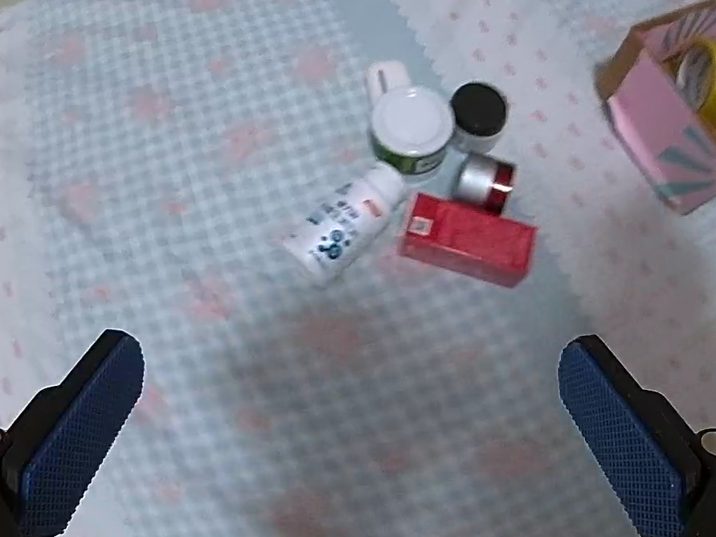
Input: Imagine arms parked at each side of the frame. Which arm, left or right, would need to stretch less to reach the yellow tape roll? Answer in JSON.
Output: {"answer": "right"}
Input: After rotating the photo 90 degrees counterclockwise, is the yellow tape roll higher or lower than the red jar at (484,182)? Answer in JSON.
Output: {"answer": "higher"}
